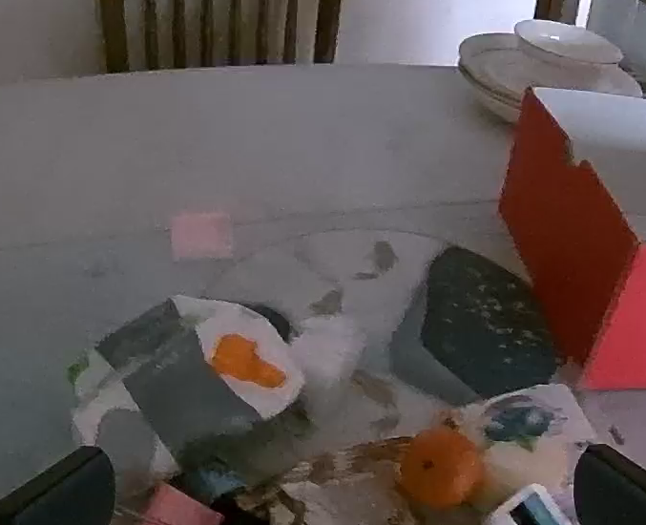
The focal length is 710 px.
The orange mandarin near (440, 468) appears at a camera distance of thirty-three centimetres.
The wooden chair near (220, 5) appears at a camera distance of one hundred forty-nine centimetres.
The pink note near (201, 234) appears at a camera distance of fifty-four centimetres.
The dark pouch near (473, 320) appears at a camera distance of forty-six centimetres.
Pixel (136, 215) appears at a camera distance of fifty-six centimetres.
